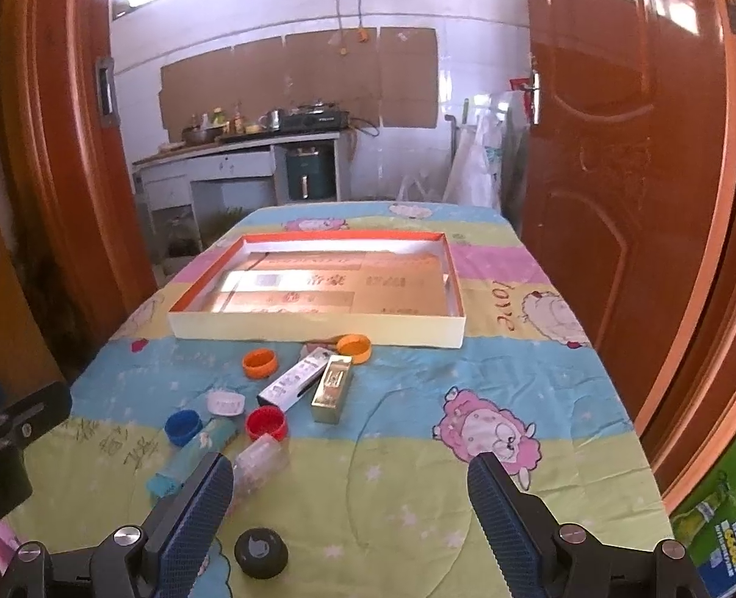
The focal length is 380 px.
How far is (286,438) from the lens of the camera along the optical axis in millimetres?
252

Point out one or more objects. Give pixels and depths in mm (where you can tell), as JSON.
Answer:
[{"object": "black round lid", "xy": [261, 553], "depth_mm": 162}, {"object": "gold bar", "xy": [333, 389], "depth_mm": 274}, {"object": "clear plastic case", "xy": [263, 462]}]

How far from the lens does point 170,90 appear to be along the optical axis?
2.03m

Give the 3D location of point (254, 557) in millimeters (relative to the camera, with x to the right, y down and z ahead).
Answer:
(-61, 136, 160)

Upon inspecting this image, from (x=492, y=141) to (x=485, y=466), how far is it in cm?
165.1

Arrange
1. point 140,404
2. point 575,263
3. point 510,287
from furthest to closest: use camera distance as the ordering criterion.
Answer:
point 575,263 > point 510,287 > point 140,404

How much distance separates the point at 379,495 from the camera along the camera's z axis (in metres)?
0.21

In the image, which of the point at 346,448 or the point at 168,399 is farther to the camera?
the point at 168,399

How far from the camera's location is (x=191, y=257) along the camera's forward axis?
2.11 metres

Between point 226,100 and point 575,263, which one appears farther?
point 226,100

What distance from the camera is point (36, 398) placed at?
106 millimetres

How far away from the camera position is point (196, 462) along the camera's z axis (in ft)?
0.73

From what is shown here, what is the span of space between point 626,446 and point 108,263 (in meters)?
0.57

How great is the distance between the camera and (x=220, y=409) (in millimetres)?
263

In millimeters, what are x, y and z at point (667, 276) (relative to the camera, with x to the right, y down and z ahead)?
(501, -62, 485)

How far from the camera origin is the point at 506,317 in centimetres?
38.9

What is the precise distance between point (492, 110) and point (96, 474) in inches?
95.22

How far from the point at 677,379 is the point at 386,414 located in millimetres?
570
